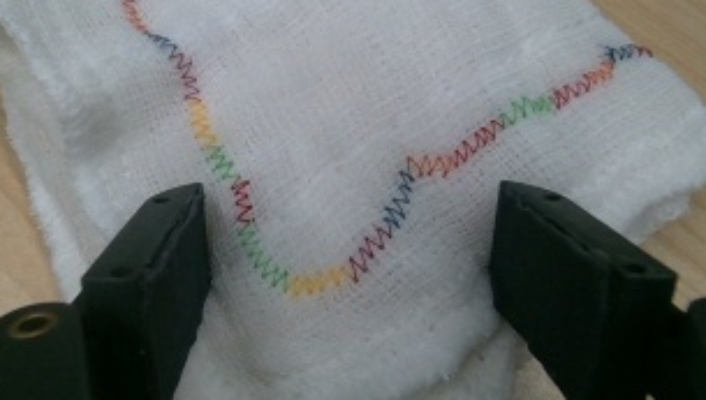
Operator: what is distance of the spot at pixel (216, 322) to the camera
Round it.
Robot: 0.09m.
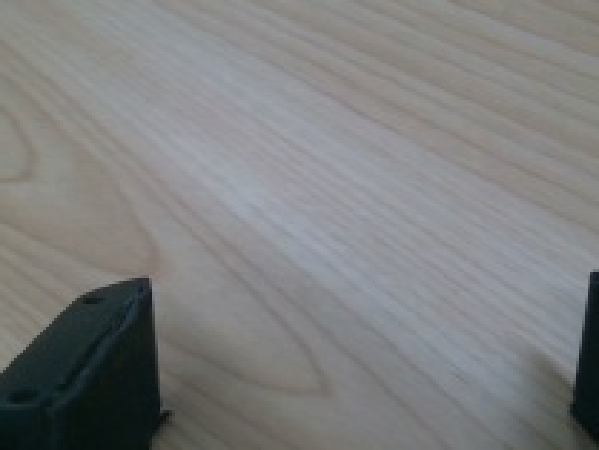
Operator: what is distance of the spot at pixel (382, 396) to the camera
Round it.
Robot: 0.11m.
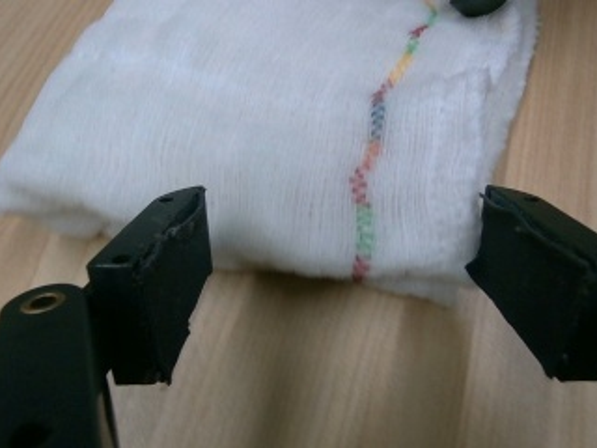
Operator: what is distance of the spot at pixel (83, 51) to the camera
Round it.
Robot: 0.14m.
